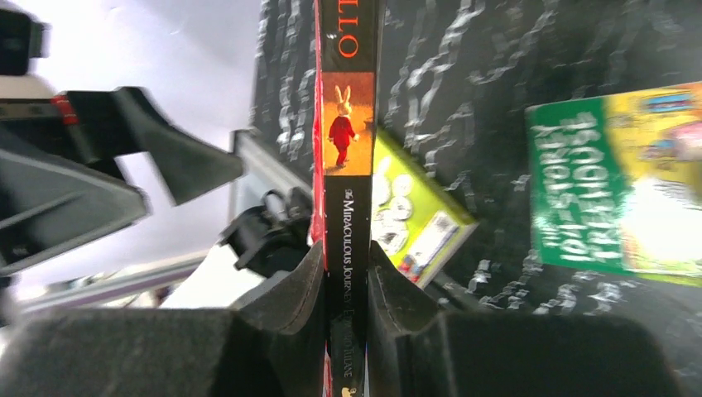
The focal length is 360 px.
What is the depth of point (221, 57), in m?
0.64
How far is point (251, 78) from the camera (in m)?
0.67
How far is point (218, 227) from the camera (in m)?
0.82
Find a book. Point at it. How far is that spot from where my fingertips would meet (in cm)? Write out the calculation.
Where the fingertips would meet: pixel (332, 244), depth: about 14.9 cm
Book: pixel (615, 144), depth: about 24.7 cm
Forward = object depth - fingertip depth = 24.7 - 14.9 = 9.8 cm
Right of the fingertips: about 19.1 cm
Down from the fingertips: about -5.8 cm
Straight-line distance = sqrt(forward^2 + right^2 + down^2) = sqrt(9.8^2 + 19.1^2 + (-5.8)^2) = 22.2 cm
